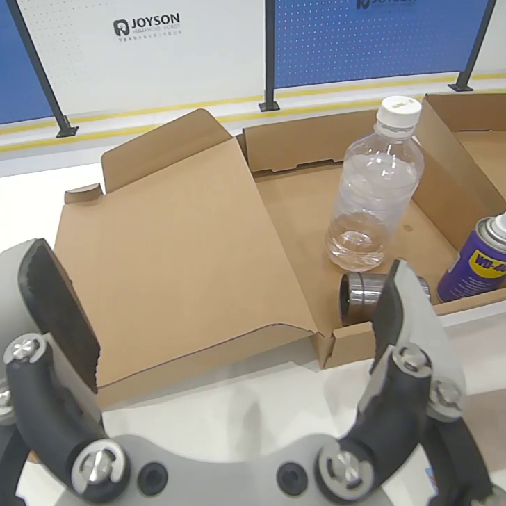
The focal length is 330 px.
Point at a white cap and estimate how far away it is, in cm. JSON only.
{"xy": [400, 113], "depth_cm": 24.4}
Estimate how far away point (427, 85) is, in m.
2.277
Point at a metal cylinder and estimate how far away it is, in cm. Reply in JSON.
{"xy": [359, 289], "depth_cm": 29.8}
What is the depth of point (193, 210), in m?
0.391
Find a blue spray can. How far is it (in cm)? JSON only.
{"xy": [498, 240], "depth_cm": 26.4}
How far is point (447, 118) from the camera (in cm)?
52.4
